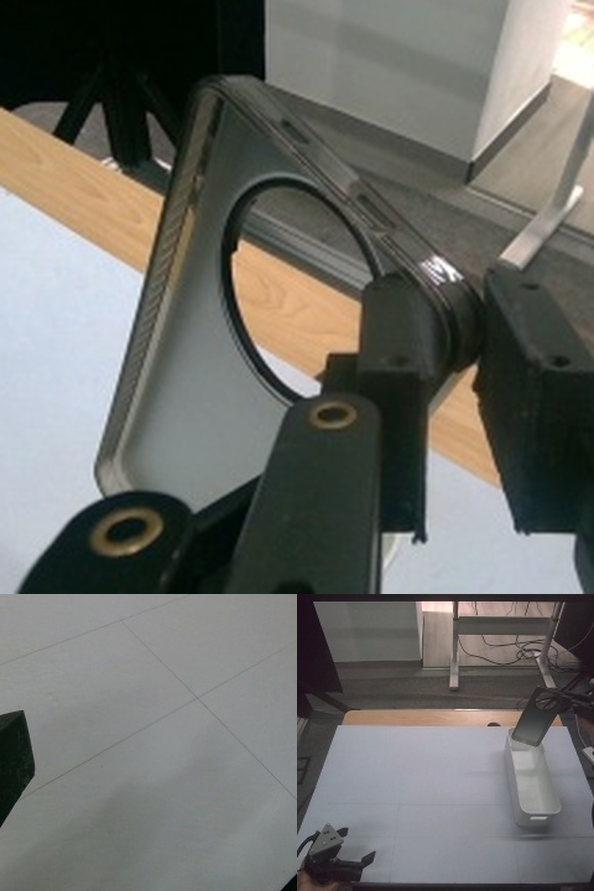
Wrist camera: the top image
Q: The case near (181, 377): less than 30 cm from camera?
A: Yes.
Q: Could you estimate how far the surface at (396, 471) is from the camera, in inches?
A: About 3.0 in.
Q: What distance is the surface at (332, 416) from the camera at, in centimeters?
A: About 7.3 cm.
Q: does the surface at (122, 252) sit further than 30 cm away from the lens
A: Yes.
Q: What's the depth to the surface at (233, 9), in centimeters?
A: About 158.2 cm.
